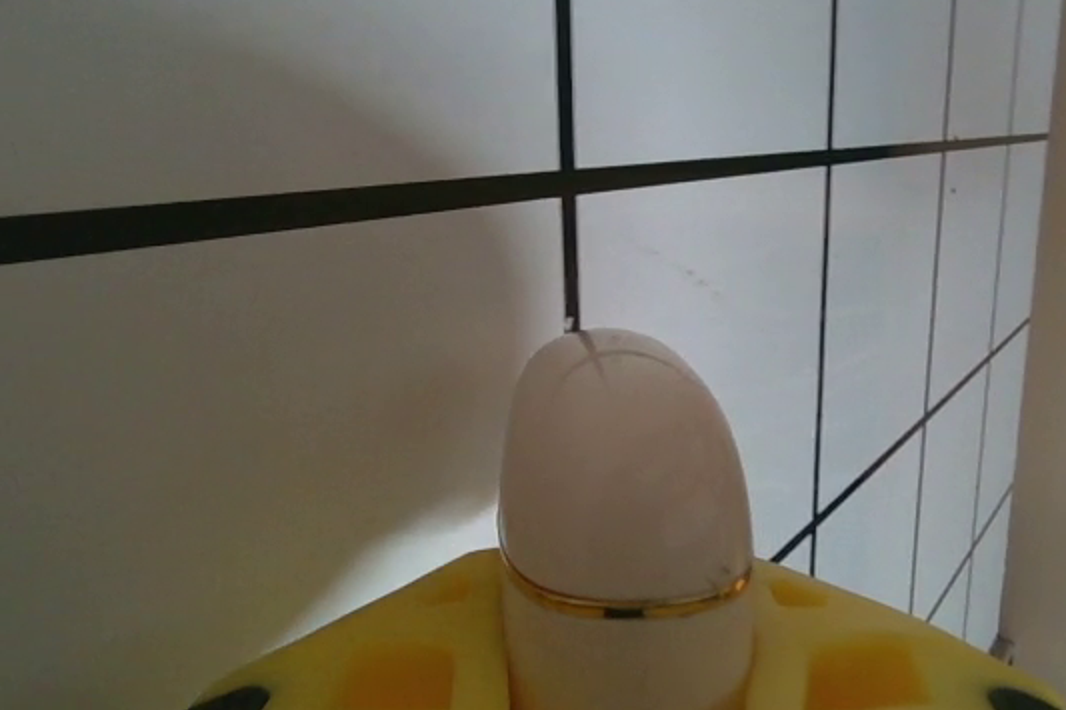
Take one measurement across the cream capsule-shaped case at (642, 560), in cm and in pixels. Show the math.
Actual size ≈ 2.2 cm
Edges: (507, 563), (751, 558)
Size in the image = √((751 − 507)² + (563 − 558)²) = 244 px
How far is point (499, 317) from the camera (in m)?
0.113
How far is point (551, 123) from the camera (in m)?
0.117
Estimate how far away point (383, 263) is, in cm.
9.7
